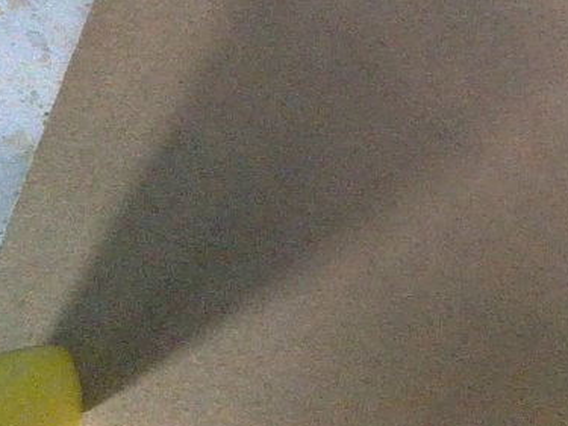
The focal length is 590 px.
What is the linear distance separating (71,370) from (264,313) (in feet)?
0.11

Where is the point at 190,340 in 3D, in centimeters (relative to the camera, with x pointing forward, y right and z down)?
(11.1, -1.6, 2.3)

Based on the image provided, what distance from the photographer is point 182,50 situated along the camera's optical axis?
0.11 meters

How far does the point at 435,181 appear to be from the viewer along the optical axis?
0.394 feet

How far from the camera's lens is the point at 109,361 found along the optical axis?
10.6 centimetres

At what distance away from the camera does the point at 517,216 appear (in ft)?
0.40

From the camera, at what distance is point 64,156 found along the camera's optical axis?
10.6 centimetres

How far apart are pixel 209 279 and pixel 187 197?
0.01m

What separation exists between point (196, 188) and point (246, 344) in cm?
3.1

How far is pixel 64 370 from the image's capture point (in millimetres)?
99

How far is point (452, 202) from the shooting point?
12.1 cm

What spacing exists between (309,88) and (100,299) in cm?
5.4

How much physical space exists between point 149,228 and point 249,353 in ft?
0.10

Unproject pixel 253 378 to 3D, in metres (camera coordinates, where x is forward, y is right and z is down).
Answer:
(0.115, -0.005, 0.031)

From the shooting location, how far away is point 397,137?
0.389ft

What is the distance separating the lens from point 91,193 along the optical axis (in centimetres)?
10.7

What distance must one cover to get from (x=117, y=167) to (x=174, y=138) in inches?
0.43

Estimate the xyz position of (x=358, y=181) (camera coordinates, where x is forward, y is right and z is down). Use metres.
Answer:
(0.118, 0.015, -0.006)
